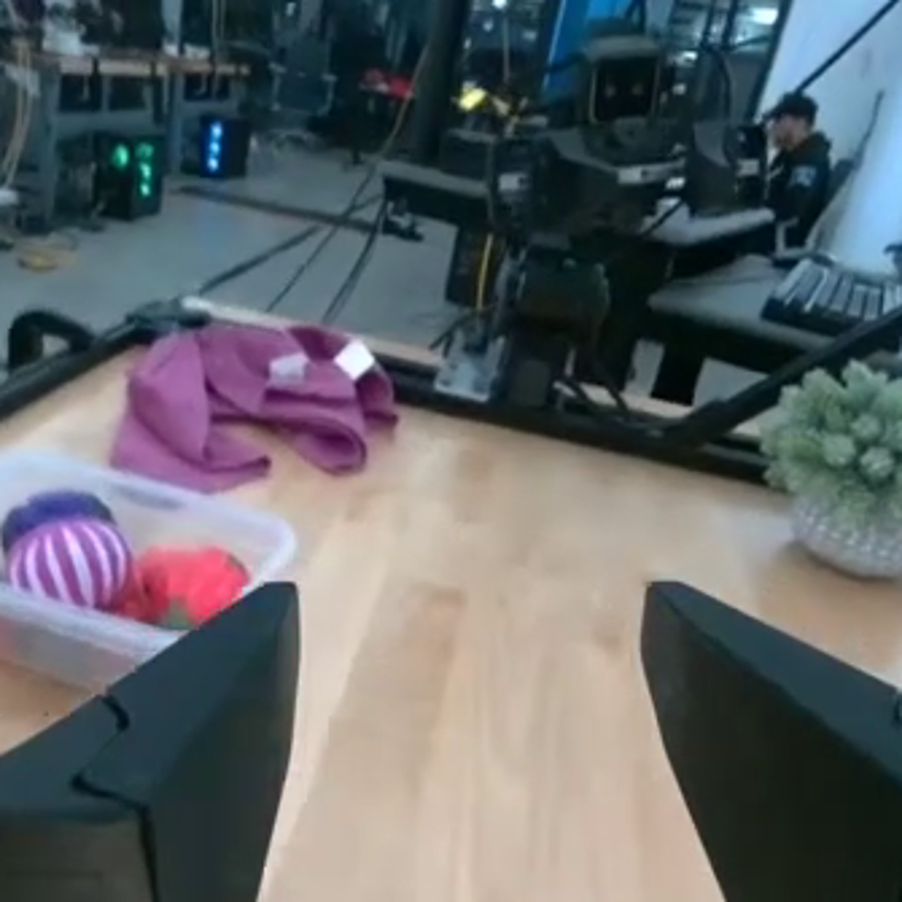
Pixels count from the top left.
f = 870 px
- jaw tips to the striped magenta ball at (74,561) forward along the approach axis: 24.9 centimetres
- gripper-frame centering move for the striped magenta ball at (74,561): Left: 15.4 centimetres; down: 10.9 centimetres
